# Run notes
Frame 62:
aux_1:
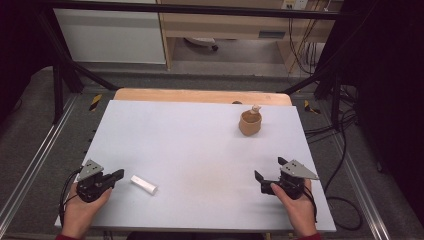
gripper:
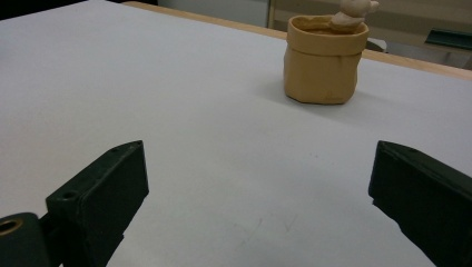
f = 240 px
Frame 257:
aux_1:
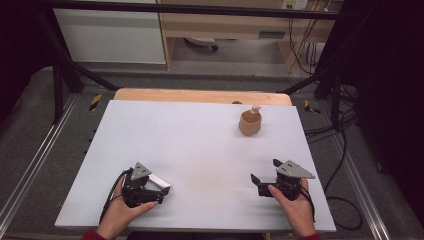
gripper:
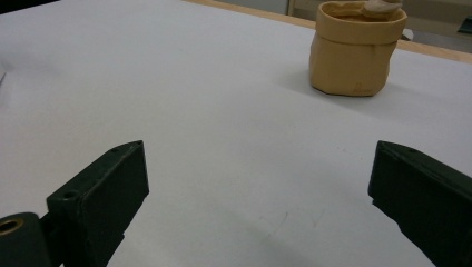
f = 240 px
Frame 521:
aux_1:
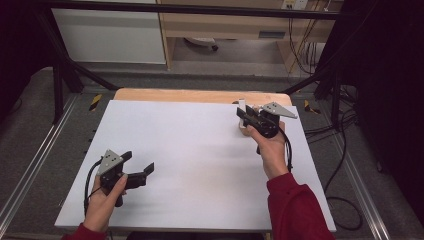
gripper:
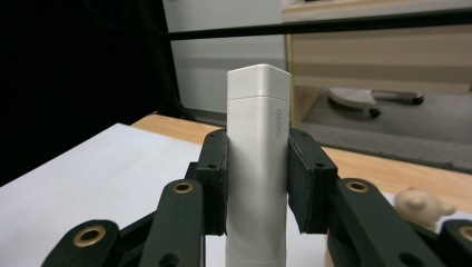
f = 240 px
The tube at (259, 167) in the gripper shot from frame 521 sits 3.4 inches from the camera.
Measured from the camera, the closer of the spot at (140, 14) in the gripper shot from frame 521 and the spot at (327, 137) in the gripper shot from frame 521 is the spot at (140, 14) in the gripper shot from frame 521.
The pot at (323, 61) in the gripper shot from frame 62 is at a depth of 9.2 inches.
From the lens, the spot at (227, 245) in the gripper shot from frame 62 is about 5.9 inches away.
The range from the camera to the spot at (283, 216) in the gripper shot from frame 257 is 6.2 inches.
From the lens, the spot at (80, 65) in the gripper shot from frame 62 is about 13.1 inches away.
